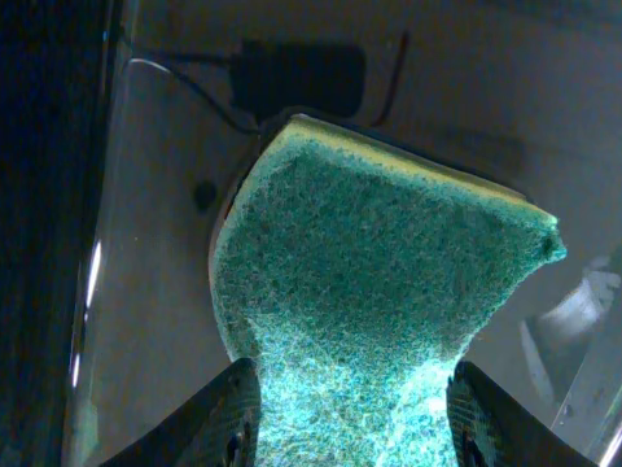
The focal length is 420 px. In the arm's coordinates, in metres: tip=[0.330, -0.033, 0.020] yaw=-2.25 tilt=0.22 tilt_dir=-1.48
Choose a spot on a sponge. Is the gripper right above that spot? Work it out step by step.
Sponge: at (377, 286)
Where the gripper would land: (349, 381)
Gap right in the picture: about 0.006 m
Gap up in the picture: about 0.024 m
Picture right, in the arm's axes = (cos(yaw), sin(yaw)) = (cos(-2.25), sin(-2.25)) = (-0.628, -0.778)
Picture up, in the arm's axes = (-sin(yaw), cos(yaw)) = (0.778, -0.628)
Move = gap right * picture right + gap up * picture up = 0.006 * (-0.628, -0.778) + 0.024 * (0.778, -0.628) = (0.015, -0.020) m
Goal = tip + move = (0.330, -0.033) + (0.015, -0.020) = (0.345, -0.053) m
Distance to move = sqrt(0.015^2 + (-0.020)^2) = 0.025 m
Lined up (within 0.02 m)? 0.025 >= 0.02, so no
